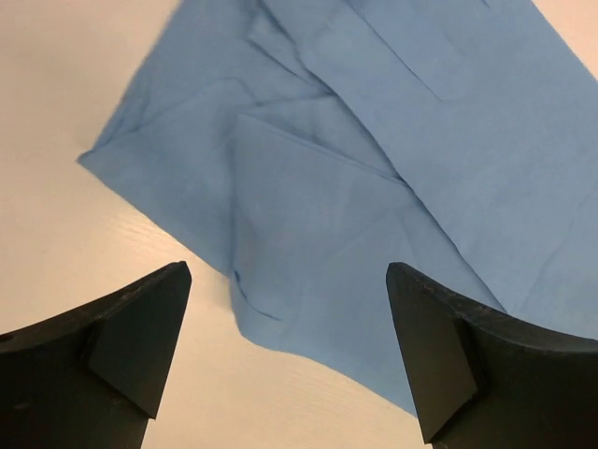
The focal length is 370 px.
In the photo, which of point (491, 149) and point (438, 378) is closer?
point (438, 378)

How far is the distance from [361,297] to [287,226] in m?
0.08

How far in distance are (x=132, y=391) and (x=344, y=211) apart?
0.631ft

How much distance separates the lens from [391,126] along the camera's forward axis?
25.3 centimetres

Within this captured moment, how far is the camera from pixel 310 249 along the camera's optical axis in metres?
0.27

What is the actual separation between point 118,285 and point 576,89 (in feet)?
1.17

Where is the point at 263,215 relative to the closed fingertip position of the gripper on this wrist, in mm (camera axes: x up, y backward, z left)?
(26, -115, 21)

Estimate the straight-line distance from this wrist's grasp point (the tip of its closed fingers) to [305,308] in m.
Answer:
0.13

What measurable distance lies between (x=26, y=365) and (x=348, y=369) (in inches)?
10.22

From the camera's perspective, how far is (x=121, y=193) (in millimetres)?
256

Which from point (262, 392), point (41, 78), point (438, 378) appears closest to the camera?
point (438, 378)

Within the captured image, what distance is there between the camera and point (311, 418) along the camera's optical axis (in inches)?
12.12

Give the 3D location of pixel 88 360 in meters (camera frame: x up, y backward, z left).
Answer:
(-0.029, -0.081, 0.048)

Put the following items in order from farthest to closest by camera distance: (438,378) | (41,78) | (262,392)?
(262,392) → (41,78) → (438,378)

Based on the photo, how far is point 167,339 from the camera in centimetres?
12.8

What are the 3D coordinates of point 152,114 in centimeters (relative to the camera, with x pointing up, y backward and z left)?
(7.7, -24.4, 10.0)

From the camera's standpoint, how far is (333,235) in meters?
0.27

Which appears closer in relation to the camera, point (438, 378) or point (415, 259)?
point (438, 378)

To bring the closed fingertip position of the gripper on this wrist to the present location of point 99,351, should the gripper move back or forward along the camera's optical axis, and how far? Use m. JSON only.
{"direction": "back", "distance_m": 0.064}

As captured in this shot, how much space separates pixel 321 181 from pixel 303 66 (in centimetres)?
7.8

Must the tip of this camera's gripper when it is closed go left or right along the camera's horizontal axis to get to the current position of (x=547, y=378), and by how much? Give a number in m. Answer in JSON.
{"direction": "right", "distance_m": 0.043}

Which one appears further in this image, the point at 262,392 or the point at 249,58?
the point at 262,392

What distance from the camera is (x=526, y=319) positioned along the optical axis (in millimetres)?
278

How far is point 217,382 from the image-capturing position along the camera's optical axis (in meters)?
0.29

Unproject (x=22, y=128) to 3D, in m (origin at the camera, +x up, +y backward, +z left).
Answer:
(0.068, -0.242, 0.187)

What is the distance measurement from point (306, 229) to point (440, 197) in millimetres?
100

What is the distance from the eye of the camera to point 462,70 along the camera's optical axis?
0.804 ft
